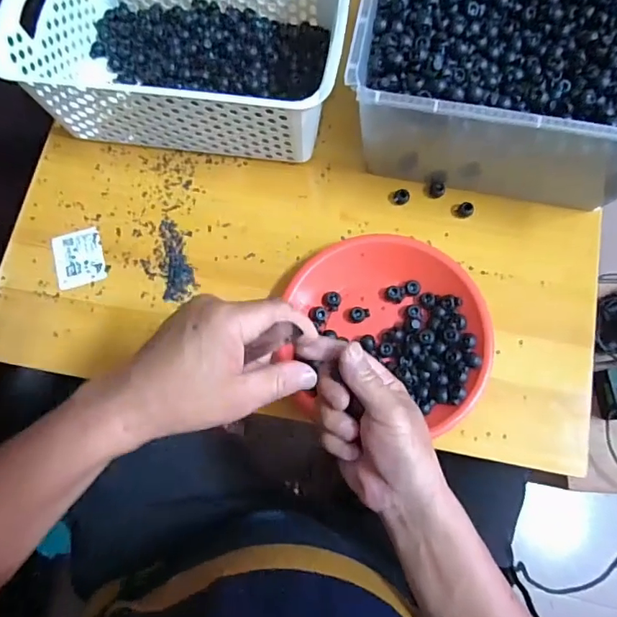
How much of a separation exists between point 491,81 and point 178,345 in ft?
1.198

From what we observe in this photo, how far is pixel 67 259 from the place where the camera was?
1.618 feet

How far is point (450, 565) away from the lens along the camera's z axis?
0.326 metres

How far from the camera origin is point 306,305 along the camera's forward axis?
1.525 feet

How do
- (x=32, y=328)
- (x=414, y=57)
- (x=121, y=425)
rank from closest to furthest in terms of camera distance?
(x=121, y=425) → (x=414, y=57) → (x=32, y=328)

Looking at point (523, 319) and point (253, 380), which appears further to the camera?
point (523, 319)

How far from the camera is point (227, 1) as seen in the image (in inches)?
21.28

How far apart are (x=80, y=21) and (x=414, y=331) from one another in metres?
0.496

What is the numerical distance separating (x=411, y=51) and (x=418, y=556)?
1.355 ft

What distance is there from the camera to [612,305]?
2.346 ft

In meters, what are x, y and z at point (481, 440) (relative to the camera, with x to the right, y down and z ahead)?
(0.159, 0.123, 0.438)

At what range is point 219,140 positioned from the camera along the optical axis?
492 mm

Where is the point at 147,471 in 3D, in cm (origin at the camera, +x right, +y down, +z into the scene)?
(-16.5, 16.7, 47.9)

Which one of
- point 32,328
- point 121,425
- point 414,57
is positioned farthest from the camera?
point 32,328

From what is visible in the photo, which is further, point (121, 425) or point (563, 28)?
point (563, 28)

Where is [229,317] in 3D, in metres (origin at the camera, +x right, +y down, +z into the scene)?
(-0.049, 0.006, 0.293)

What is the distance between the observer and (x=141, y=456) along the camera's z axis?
47.9 cm

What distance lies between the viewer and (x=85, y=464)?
0.277 meters

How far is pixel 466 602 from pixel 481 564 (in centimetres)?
2.7

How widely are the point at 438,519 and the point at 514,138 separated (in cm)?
30.6

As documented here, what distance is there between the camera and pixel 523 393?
17.78 inches

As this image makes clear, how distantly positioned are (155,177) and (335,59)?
225 mm
